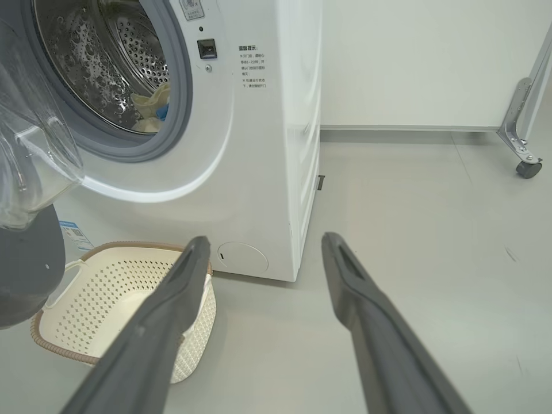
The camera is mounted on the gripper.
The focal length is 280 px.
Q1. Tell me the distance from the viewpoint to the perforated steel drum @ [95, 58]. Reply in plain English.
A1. The range from the camera to the perforated steel drum @ [95, 58] is 61.2 centimetres.

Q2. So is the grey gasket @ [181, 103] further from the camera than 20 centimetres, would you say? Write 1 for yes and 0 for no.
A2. 1

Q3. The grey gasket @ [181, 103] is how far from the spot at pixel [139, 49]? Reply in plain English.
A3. The real-world distance between the spot at pixel [139, 49] and the grey gasket @ [181, 103] is approximately 39.1 centimetres.

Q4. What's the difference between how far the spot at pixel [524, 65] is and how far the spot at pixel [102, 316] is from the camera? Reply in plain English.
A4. With the spot at pixel [102, 316] set to zero depth, the spot at pixel [524, 65] sits at 24.0 centimetres.

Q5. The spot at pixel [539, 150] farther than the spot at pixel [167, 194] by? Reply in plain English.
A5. Depth-wise, the spot at pixel [539, 150] exceeds the spot at pixel [167, 194] by 42.5 centimetres.

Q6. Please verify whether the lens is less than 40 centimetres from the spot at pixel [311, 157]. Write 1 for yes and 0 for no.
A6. 0

